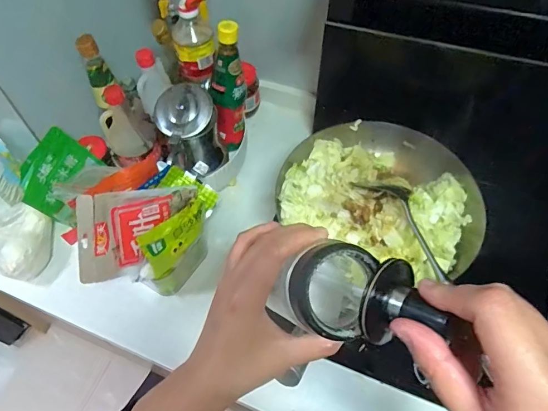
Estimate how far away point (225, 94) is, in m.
0.690
